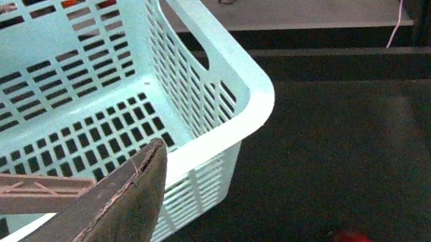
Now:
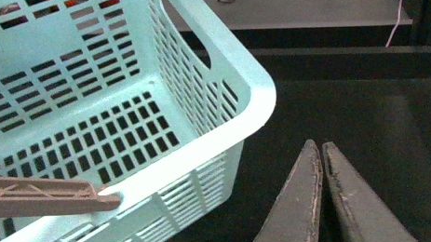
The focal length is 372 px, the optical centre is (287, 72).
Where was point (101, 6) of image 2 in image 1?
[97, 7]
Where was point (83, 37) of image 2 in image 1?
[79, 38]
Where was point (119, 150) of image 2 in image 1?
[114, 151]
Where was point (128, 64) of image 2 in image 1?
[124, 65]
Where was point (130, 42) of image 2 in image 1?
[126, 43]
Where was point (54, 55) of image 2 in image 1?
[50, 55]
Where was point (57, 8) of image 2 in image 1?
[53, 9]
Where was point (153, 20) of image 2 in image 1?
[149, 22]
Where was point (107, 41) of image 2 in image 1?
[103, 42]
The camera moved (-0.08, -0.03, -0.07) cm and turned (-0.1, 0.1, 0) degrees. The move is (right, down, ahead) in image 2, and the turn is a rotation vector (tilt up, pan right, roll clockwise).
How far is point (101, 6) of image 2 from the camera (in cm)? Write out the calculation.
Same point in image 1: (97, 7)
Lens distortion: small
Corrected for the turn = (97, 7) rotated by (0.1, -0.1, 0) degrees = (96, 6)
Disparity in x = 96 - 101 = -5 px, too small to triangulate
Depth: about 41.5 cm
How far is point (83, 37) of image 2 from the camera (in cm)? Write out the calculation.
Same point in image 1: (79, 38)
Lens distortion: small
Corrected for the turn = (79, 38) rotated by (0.1, -0.1, 0) degrees = (78, 37)
Disparity in x = 78 - 83 = -5 px, too small to triangulate
Depth: about 43.0 cm
